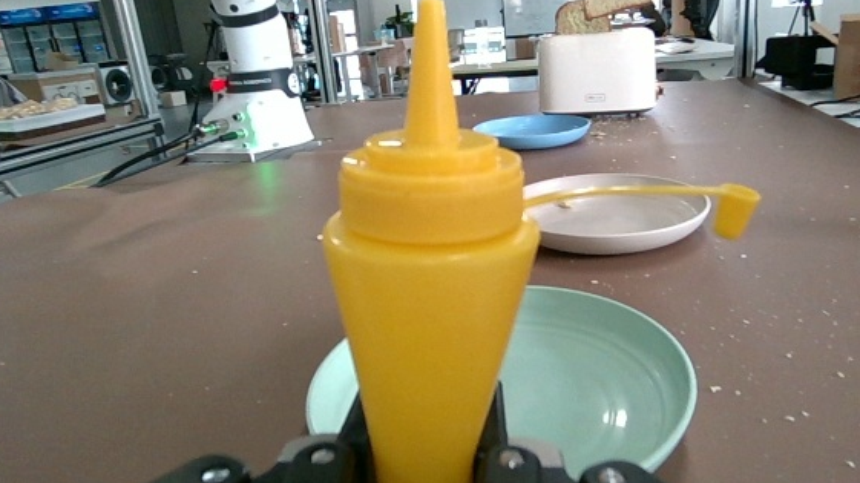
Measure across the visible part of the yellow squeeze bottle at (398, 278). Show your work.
Real size ≈ 3.6 cm
Endpoints: (327, 261), (516, 307)
Size in the image = √((516 - 327)² + (307 - 261)²) = 195 px
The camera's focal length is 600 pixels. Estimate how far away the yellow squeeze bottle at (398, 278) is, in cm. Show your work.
Depth = focal length · real size / size in the image = 600 · 3.6 / 195 = 11.1 cm
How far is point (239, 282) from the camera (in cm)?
51.9
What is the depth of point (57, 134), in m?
1.674
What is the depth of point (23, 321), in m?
0.476
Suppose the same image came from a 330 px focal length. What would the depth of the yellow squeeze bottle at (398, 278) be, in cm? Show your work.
Depth = focal length · real size / size in the image = 330 · 3.6 / 195 = 6.1 cm
